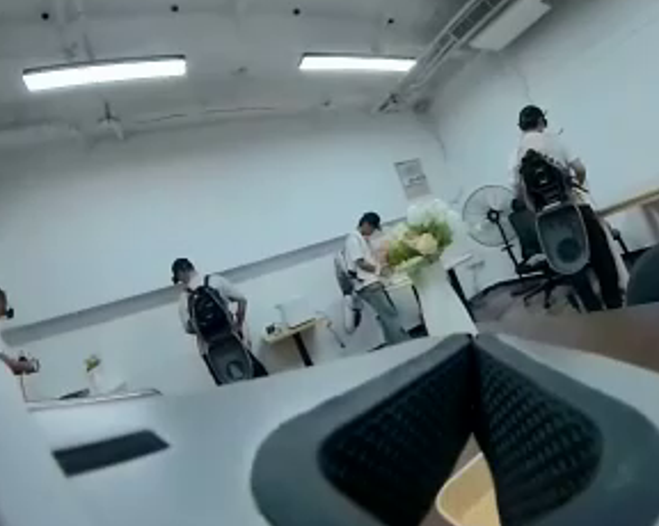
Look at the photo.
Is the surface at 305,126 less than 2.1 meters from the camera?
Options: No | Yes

No

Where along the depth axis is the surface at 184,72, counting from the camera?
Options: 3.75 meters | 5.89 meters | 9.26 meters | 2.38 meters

2.38 meters

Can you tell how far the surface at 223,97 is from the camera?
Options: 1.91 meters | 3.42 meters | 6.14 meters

3.42 meters

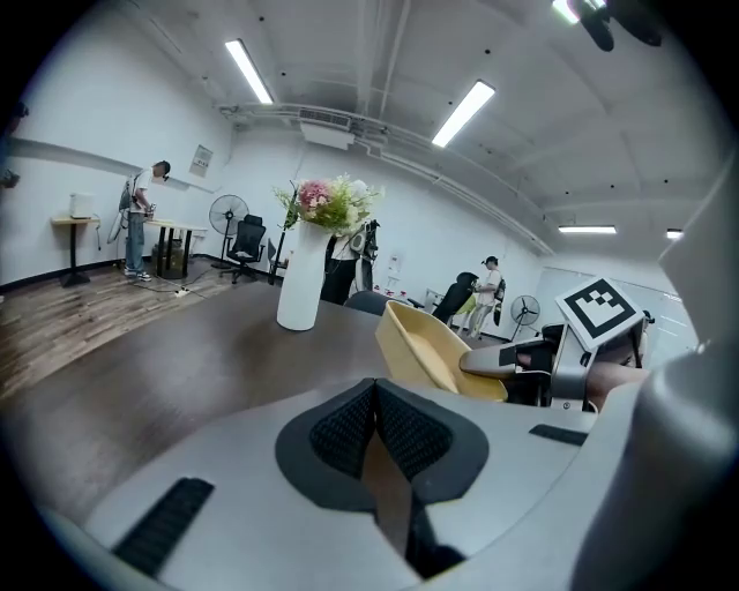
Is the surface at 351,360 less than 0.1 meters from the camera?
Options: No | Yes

No

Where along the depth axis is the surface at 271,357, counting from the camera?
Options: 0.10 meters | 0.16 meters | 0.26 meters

0.26 meters

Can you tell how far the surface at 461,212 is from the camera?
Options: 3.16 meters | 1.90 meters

3.16 meters

